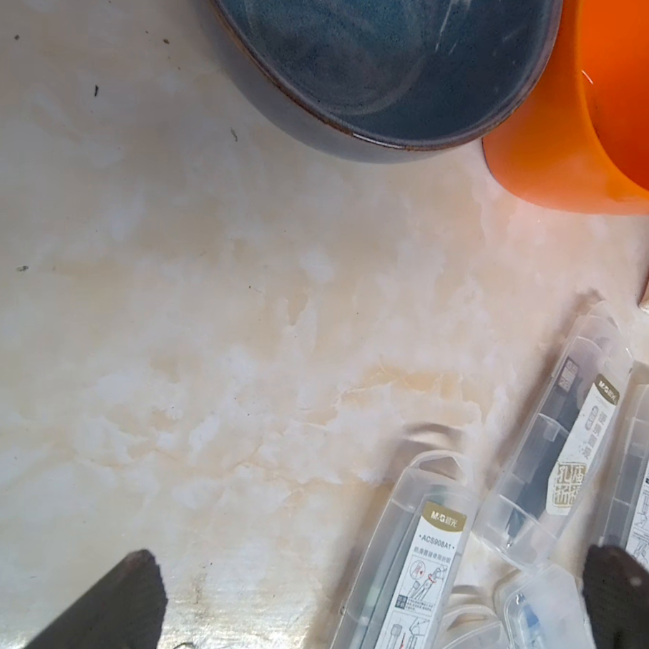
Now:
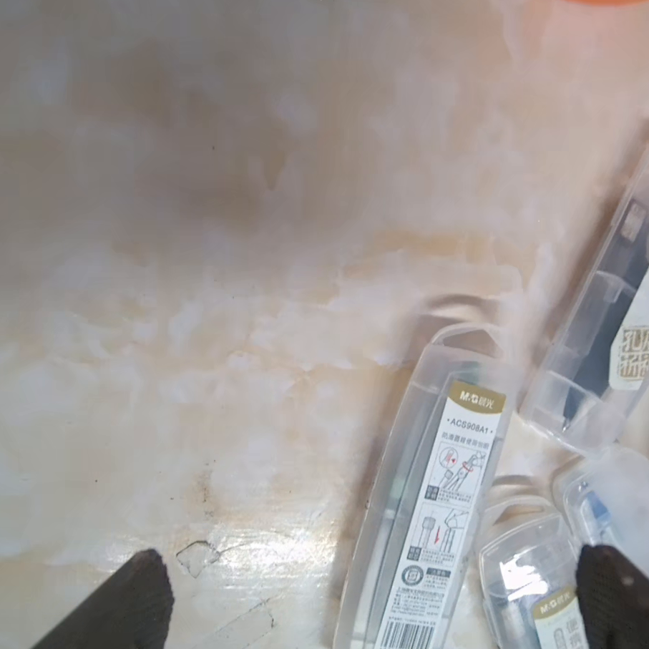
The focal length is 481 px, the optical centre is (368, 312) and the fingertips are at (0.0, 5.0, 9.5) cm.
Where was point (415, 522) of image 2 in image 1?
[385, 629]
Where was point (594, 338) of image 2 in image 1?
[535, 469]
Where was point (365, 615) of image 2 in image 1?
out of view
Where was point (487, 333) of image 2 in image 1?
[453, 459]
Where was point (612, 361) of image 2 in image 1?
[549, 490]
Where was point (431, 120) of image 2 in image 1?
[422, 281]
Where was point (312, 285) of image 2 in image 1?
[315, 408]
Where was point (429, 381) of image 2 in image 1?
[407, 500]
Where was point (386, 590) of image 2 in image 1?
out of view
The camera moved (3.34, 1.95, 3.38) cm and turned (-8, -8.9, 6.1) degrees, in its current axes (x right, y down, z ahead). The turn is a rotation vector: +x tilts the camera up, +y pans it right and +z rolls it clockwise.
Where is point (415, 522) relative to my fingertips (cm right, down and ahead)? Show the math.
Same point in image 1: (385, 629)
Lens distortion: small
Corrected for the turn = (385, 629) rotated by (8, 8.9, -6.1) degrees = (485, 539)
Parallax in x = 485 − 415 = 70 px
Pixels from centre = 485 − 368 = 117 px
Depth = (focal length × move right − pixels from centre × move ahead) ÷ parallax = (481 × 3.34 − 117 × 3.38) ÷ 70 = (1606.54 − 395.46) ÷ 70 = 1211.08 ÷ 70 = 17.3 cm
Right of the camera ≈ 1.7 cm
Down from the camera ≈ 7.1 cm
Offset = (right, down, depth) − fingertips = (1.7, 7.1, 17.3) − (0.0, 5.0, 9.5) = (1.7, 2.1, 7.8) cm
Would closing now pinch that exact spot? no
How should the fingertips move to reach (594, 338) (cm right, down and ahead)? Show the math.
Same point in image 1: (535, 469)
Lens distortion: small, but non-square pixels can throw off triangulation
Depth by eye ≈ 19.6 cm
Right of the camera = (x − centre x) × depth ÷ focal length = (594 − 368) × 19.6 ÷ 481 = 9.2 cm
Down from the camera = (y − centre y) × depth ÷ focal length = (338 − 312) × 19.6 ÷ 481 = 1.1 cm
Offset = (right, down, depth) − fingertips = (9.2, 1.1, 19.6) − (0.0, 5.0, 9.5) = (9.2, -3.9, 10.1) cm
Would closing now pinch that exact spot? no
